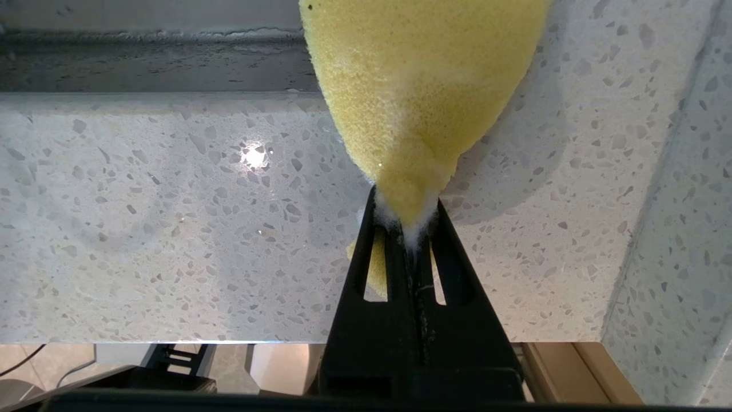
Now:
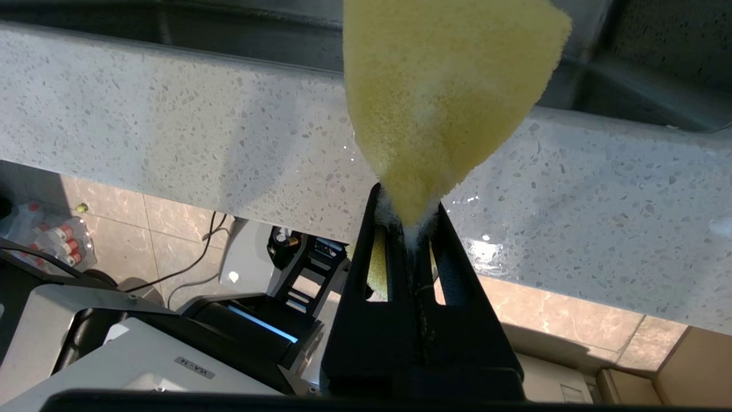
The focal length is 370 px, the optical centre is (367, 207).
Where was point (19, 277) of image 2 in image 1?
out of view
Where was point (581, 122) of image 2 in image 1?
[140, 106]
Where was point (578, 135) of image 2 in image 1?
[144, 126]
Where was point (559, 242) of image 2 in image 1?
[211, 280]
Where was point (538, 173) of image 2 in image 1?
[127, 192]
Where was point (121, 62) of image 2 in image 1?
out of view
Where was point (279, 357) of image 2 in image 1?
out of view
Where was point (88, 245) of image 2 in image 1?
out of view
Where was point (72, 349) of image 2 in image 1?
out of view
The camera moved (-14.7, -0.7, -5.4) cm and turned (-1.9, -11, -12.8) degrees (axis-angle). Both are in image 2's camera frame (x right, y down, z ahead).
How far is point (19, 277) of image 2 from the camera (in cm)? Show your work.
In image 1: out of view, so can't triangulate
Estimated depth ≈ 38.4 cm
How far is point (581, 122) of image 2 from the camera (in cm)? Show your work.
In image 1: (140, 106)
Lens distortion: small
Without the rotation = (140, 106) rotated by (1.9, 11, 12.8) degrees = (252, 65)
Disparity in x = 252 - 581 = -329 px
Pixels from centre = 252 - 367 = -115 px
Depth = (focal length * move right - pixels from centre * move ahead) / disparity = (370 * (-14.7) - (-115) * (-5.4)) / (-329) = (-5439 - 621) / (-329) = -6060 / (-329) = 18.4 cm
